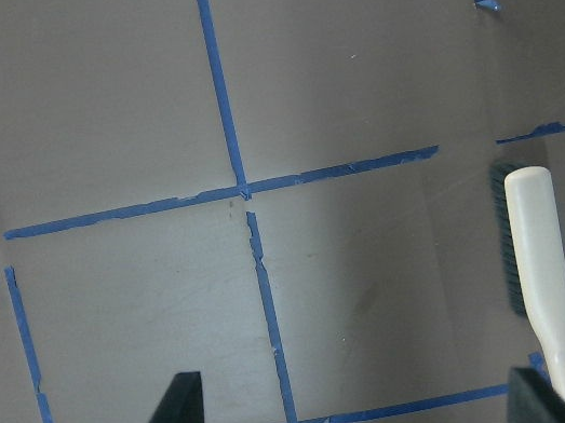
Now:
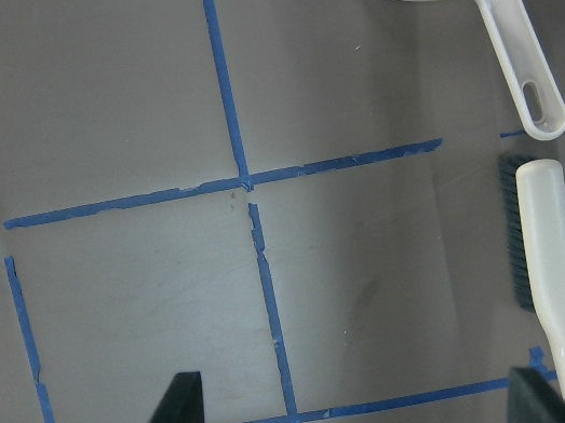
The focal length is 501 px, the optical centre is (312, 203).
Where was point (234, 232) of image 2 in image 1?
[233, 241]
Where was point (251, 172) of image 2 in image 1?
[248, 180]
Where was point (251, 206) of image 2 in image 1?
[249, 215]
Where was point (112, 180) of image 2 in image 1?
[111, 190]
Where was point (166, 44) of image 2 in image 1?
[164, 55]
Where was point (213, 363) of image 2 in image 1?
[212, 371]
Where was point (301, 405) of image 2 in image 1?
[301, 413]
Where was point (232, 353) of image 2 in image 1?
[231, 361]
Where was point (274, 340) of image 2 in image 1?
[274, 348]
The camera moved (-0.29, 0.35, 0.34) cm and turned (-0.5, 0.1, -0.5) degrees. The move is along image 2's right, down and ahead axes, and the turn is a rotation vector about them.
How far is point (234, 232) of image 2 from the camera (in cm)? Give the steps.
Match in image 1: (233, 241)
Lens distortion: small
With the camera's turn undone = (233, 241) rotated by (0.5, -0.1, 0.5) degrees = (232, 236)
Parallax in y = 236 - 232 = 4 px, too small to triangulate
Depth ≈ 47.1 cm
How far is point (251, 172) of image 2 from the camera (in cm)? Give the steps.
Match in image 1: (248, 180)
Lens distortion: small
With the camera's turn undone = (248, 180) rotated by (0.5, -0.1, 0.5) degrees = (247, 175)
Parallax in x = 247 - 251 = -4 px, too small to triangulate
Depth ≈ 46.4 cm
